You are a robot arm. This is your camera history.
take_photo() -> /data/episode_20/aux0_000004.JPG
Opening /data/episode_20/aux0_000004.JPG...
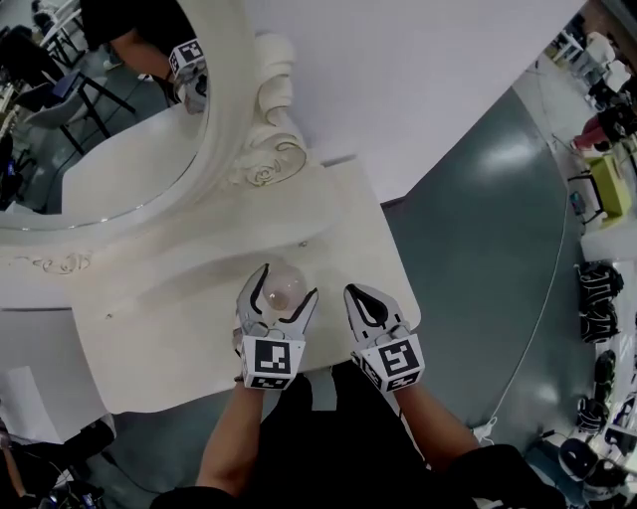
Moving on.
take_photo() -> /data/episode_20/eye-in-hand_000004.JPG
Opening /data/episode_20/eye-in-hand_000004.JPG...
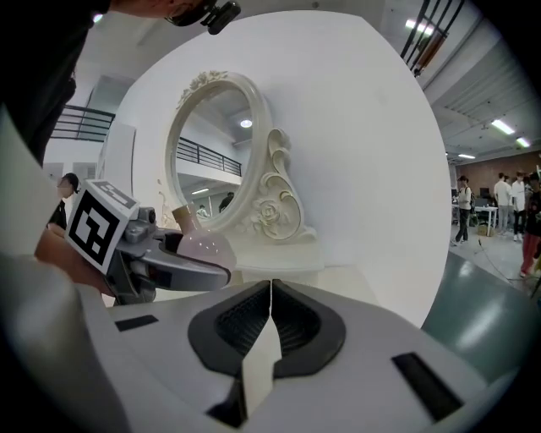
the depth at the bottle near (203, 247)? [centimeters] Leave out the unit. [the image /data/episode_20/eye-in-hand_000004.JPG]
14.6
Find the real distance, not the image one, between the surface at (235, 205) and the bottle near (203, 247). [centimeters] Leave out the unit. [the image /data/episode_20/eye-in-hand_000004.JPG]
23.3
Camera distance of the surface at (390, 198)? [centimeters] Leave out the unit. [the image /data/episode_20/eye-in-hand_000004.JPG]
27.2
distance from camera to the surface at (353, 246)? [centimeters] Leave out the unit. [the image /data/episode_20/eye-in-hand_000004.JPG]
31.1
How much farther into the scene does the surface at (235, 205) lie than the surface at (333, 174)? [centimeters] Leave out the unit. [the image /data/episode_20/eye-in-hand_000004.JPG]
5.9
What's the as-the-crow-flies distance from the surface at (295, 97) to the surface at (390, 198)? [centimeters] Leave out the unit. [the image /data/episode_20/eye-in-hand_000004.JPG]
40.1
